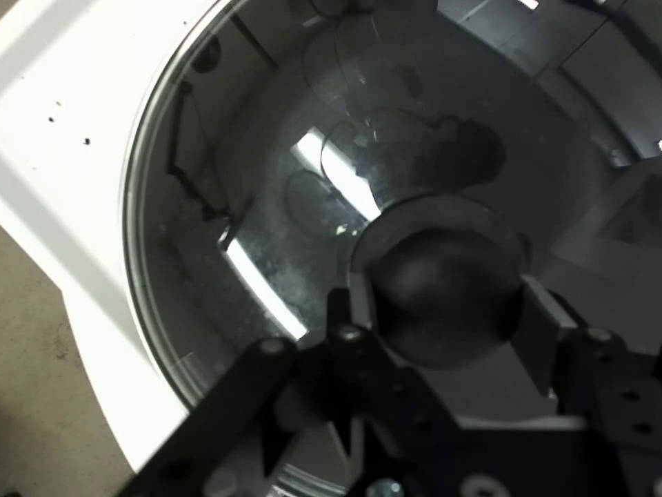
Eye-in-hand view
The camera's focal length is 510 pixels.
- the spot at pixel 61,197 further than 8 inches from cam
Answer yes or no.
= yes
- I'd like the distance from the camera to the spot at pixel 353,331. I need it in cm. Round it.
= 13
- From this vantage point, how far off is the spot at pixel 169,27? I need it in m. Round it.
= 0.32
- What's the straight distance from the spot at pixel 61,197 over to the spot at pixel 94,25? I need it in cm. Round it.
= 12
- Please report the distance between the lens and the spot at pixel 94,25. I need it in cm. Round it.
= 32
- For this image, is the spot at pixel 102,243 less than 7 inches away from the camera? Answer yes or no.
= no
